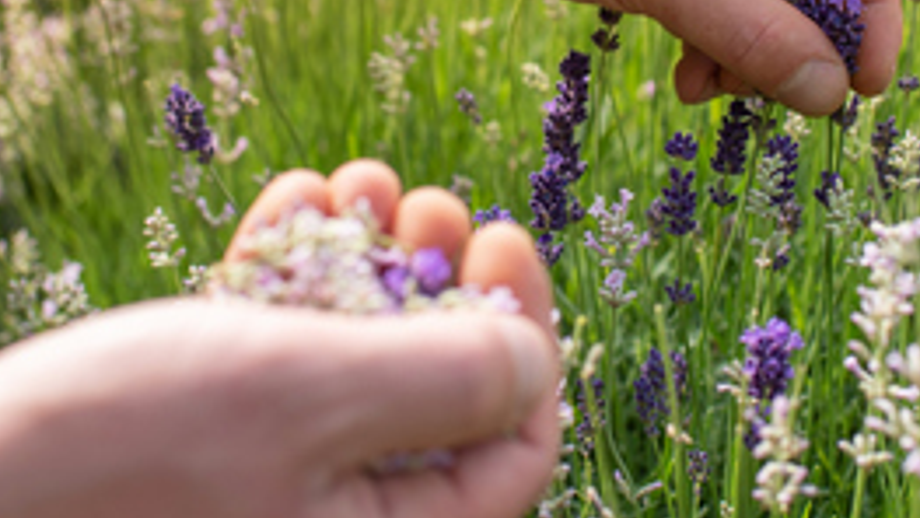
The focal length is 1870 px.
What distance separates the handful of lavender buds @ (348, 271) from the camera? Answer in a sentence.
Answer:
I'd say 46.9 centimetres.
